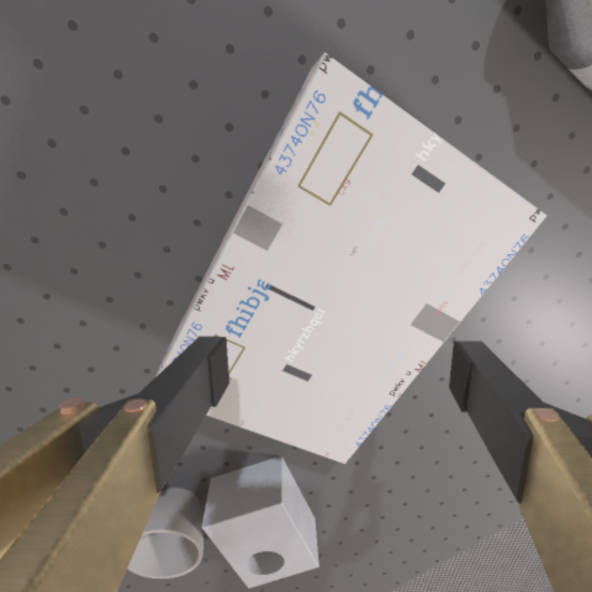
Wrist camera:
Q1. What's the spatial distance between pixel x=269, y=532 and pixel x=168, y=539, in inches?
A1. 3.6 inches

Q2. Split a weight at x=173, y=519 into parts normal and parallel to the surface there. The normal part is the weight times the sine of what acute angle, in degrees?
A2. 9°

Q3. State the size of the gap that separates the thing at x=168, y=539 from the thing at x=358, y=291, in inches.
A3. 4.9 inches

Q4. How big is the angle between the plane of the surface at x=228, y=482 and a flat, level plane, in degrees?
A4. 90°

